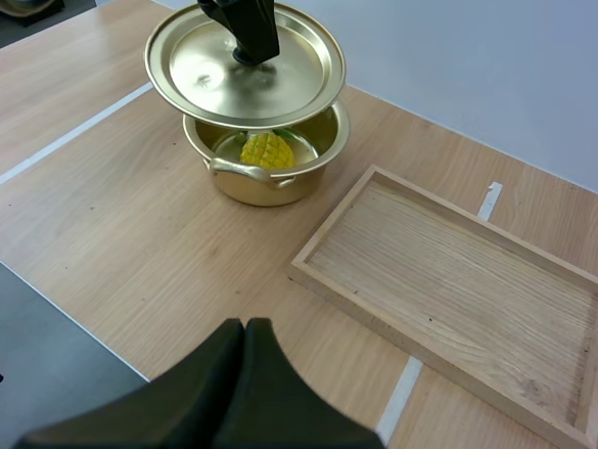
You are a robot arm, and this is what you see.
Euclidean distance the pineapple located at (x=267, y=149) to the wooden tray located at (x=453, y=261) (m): 0.211
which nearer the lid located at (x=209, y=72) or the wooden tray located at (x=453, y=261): lid
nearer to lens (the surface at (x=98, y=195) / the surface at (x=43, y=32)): surface at (x=98, y=195)
